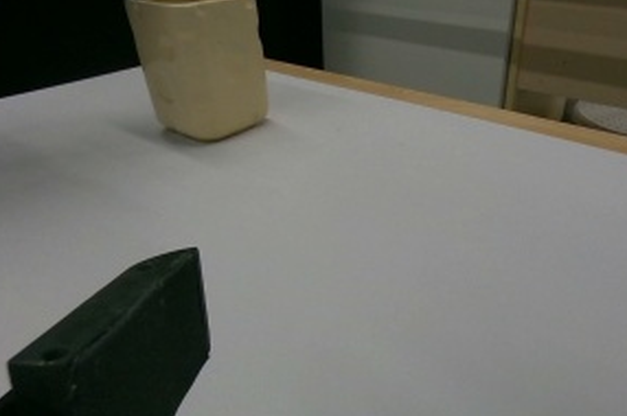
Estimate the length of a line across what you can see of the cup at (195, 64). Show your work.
Actual size ≈ 9.9 cm
Edge pixels: (142, 71), (262, 56)
Size in pixels = √((262 - 142)² + (71 - 56)²) = 121 px
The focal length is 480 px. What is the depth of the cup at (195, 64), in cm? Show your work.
Depth = focal length × actual size / size in pixels = 480 × 9.9 / 121 = 39.3 cm
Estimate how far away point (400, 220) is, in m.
0.30
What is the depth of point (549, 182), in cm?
34.3
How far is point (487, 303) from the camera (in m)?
0.24
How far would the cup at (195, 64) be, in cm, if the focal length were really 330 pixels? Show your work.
Depth = focal length × actual size / size in pixels = 330 × 9.9 / 121 = 27.0 cm
